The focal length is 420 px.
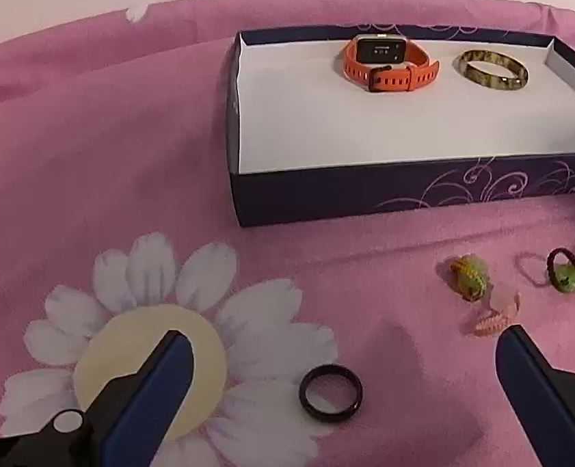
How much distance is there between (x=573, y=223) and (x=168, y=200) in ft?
0.71

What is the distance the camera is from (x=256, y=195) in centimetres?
18.4

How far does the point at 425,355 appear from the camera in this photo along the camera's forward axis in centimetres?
14.8

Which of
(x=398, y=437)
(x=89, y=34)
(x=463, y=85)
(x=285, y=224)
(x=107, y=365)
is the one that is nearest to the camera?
(x=398, y=437)

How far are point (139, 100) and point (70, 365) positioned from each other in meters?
0.20

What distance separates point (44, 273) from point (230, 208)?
0.332 feet

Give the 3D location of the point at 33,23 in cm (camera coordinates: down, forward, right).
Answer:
(-21.4, 34.5, -27.8)

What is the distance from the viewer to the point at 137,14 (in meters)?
0.34

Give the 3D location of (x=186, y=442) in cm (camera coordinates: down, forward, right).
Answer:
(7.1, 12.9, -3.6)

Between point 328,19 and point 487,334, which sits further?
point 328,19

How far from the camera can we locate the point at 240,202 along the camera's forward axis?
0.19 metres

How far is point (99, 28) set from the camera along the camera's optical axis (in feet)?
1.13

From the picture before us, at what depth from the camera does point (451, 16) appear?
0.36 metres

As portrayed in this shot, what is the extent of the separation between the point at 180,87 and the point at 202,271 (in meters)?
0.17

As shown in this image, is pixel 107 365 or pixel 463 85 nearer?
pixel 107 365

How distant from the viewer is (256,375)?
14.7 centimetres

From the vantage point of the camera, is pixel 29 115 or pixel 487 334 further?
pixel 29 115

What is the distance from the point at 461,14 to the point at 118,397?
0.43 metres

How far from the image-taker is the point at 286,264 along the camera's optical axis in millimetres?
183

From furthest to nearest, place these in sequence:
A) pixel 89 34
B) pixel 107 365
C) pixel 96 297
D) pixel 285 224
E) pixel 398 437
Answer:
pixel 89 34 > pixel 285 224 > pixel 96 297 > pixel 107 365 > pixel 398 437

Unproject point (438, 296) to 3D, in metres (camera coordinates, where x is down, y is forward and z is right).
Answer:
(0.027, 0.166, 0.062)

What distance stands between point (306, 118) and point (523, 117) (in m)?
0.16

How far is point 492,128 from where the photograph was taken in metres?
0.25
